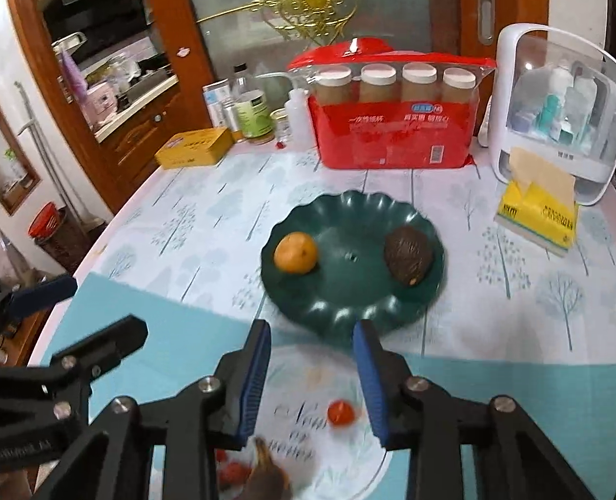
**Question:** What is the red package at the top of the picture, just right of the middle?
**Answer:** It is a red and clear plastic package holding stacks of disposable cups.

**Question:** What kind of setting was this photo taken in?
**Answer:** It is indoors in a home, looking over a table covered with a patterned tablecloth.

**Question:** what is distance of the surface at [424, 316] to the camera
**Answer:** 13.2 in

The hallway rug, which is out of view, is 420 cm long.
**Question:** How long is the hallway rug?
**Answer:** The hallway rug is 420 cm long.

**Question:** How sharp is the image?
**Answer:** Somewhat soft and slightly blurry.

